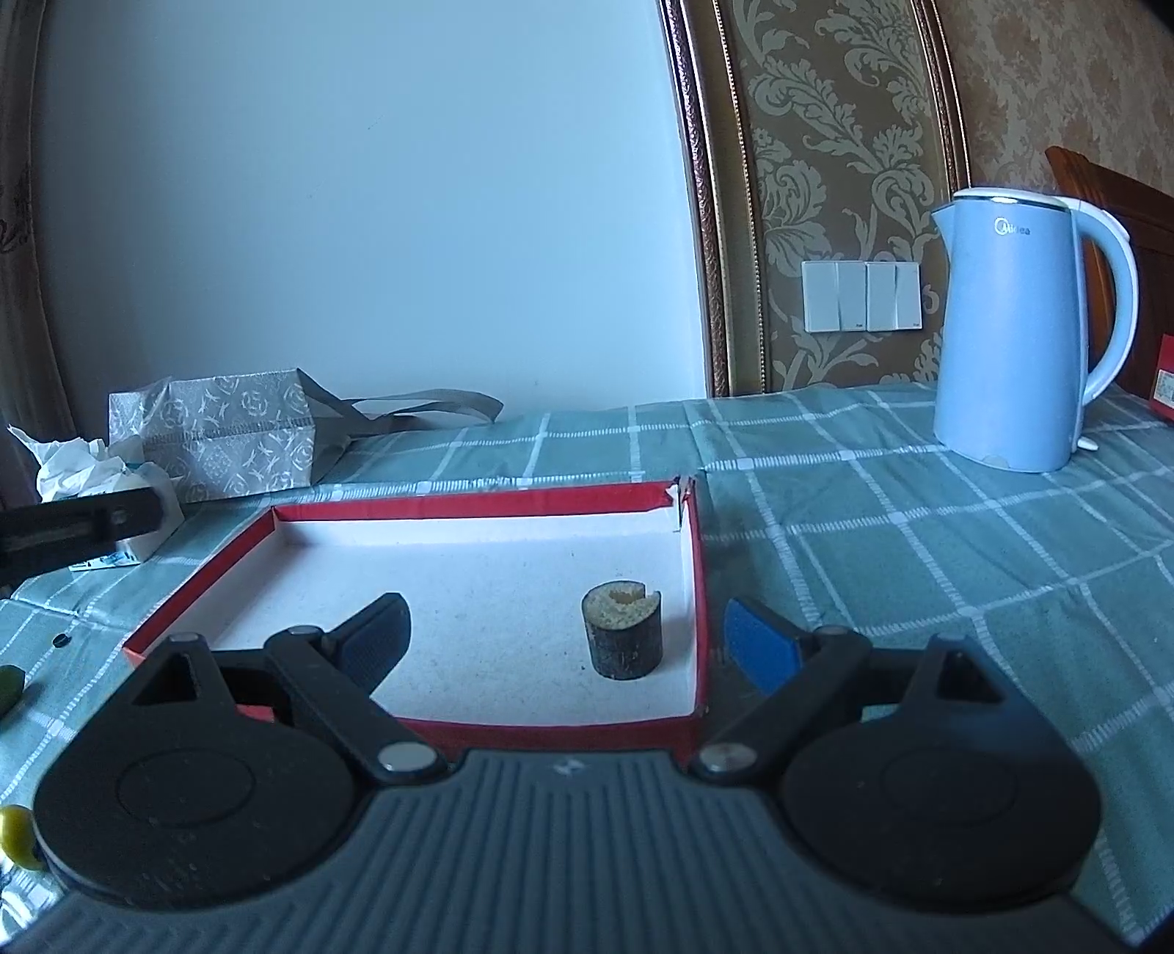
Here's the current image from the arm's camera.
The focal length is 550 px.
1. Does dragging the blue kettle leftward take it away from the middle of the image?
no
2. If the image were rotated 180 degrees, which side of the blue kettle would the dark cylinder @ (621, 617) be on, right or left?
right
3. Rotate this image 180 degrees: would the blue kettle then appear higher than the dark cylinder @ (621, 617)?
no
